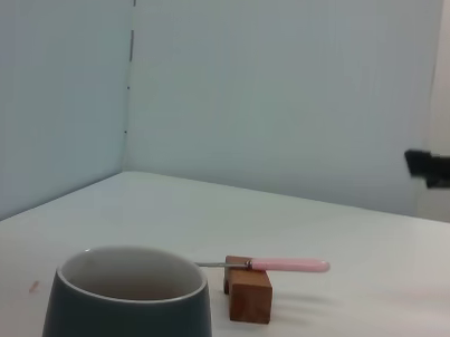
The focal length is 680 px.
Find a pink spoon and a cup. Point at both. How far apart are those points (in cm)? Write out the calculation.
Pink spoon: pixel (284, 265), depth ≈ 52.4 cm
Cup: pixel (127, 323), depth ≈ 30.6 cm
Gap in the image plane ≈ 12.1 cm
Depth gap = 52.4 − 30.6 = 21.8 cm
Distance = √(gap in the image plane² + depth gap²) = √(12.1² + 21.8²) = 24.9 cm
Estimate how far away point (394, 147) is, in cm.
87.2
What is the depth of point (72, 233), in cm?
69.8
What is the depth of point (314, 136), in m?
0.91
